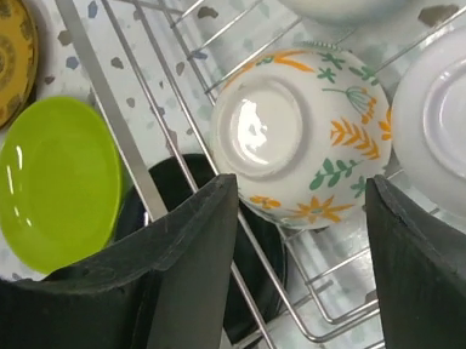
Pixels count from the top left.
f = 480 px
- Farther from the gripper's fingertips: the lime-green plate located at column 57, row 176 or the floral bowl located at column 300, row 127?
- the lime-green plate
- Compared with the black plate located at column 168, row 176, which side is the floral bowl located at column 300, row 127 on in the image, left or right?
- right
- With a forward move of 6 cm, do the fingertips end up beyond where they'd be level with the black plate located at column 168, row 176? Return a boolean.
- false
